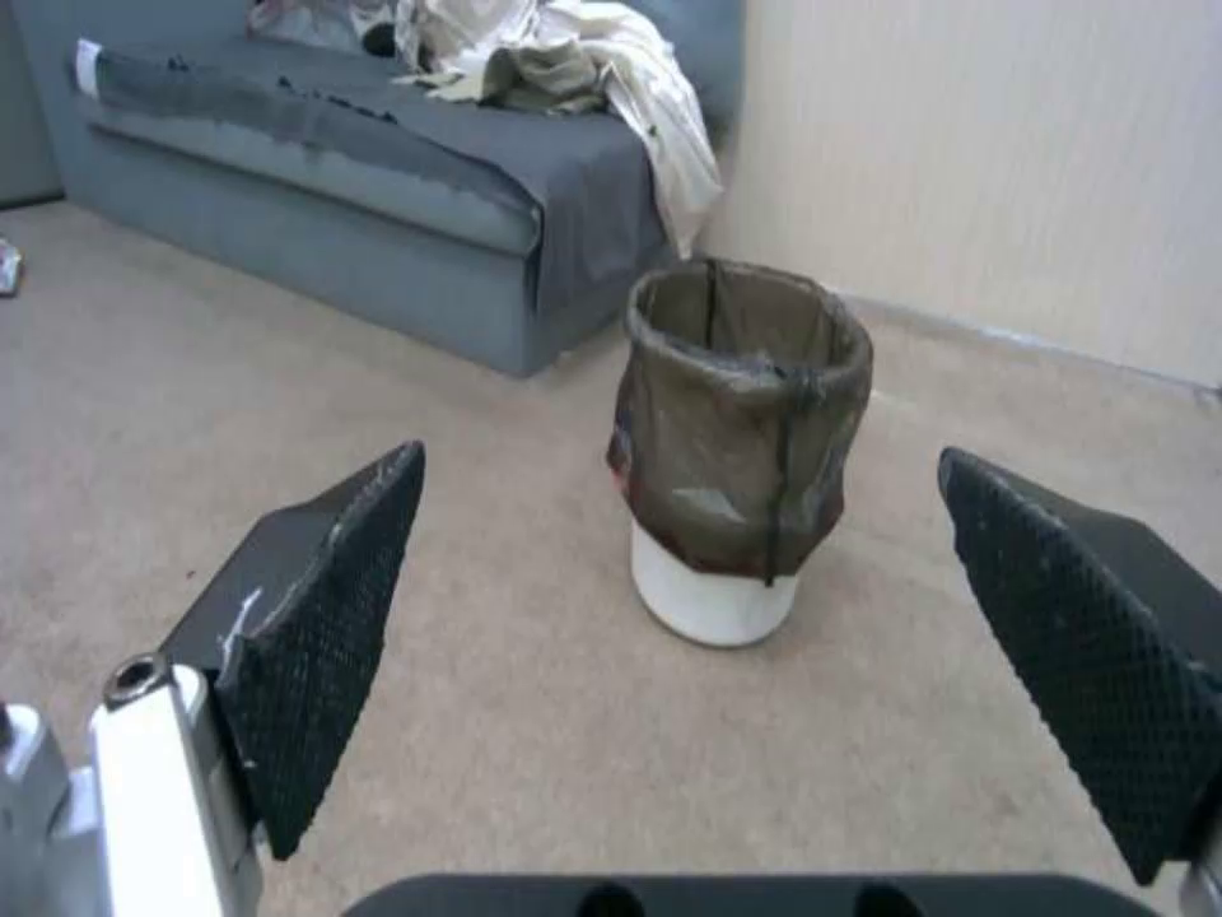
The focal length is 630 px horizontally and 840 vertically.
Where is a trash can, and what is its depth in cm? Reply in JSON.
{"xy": [745, 386], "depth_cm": 51.7}
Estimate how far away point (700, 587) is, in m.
0.63
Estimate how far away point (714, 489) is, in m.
0.57
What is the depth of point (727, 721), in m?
0.59
